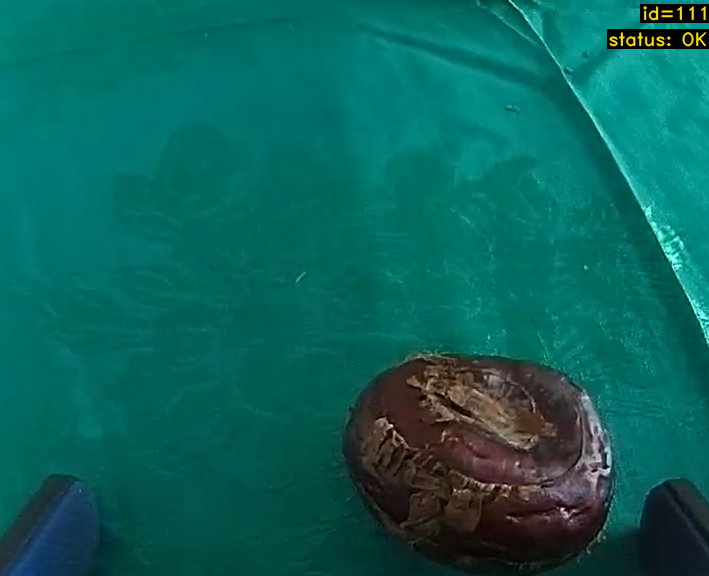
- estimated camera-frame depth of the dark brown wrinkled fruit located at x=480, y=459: 9.0 cm
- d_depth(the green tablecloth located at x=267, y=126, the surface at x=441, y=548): 8.7 cm
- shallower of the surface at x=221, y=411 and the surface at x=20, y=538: the surface at x=20, y=538
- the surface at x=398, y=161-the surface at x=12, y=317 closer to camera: the surface at x=12, y=317
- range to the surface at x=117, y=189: 16.5 cm
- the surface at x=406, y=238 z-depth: 15.1 cm
